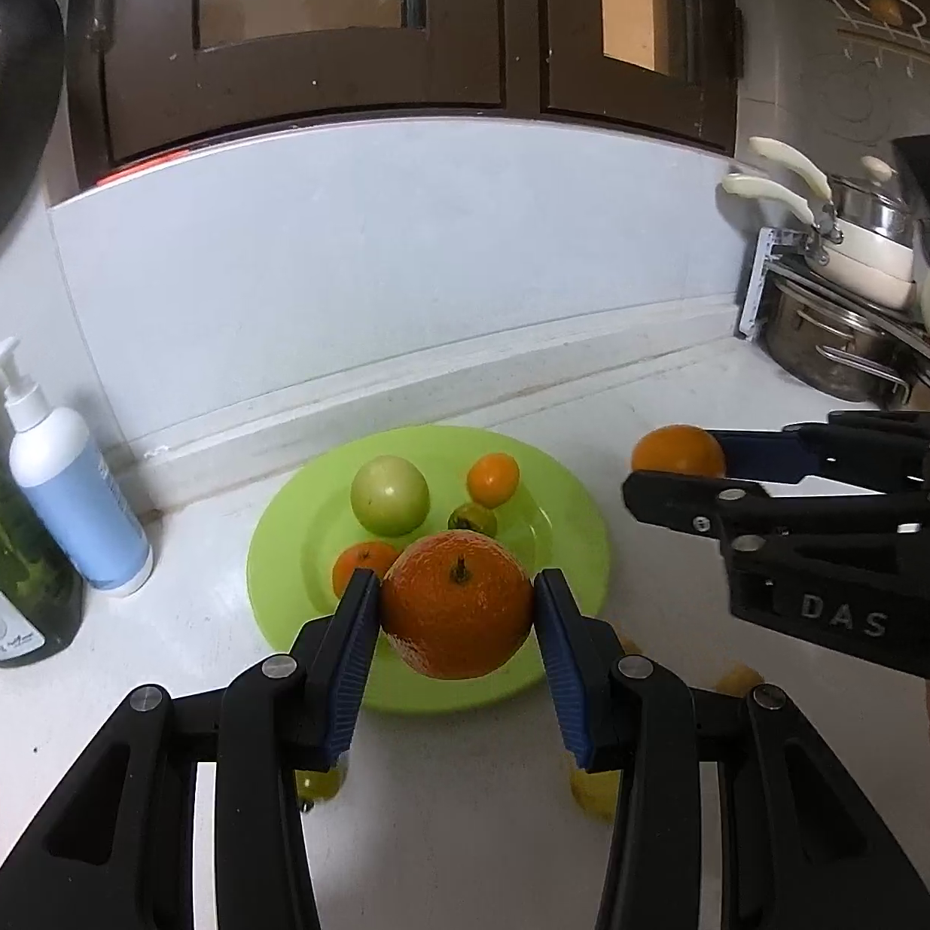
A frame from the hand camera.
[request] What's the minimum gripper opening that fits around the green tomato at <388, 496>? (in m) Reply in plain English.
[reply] Maybe 0.049 m.
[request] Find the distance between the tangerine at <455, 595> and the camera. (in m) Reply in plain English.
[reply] Approximately 0.102 m.
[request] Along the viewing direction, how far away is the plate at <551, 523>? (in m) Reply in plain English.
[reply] It's 0.292 m away.
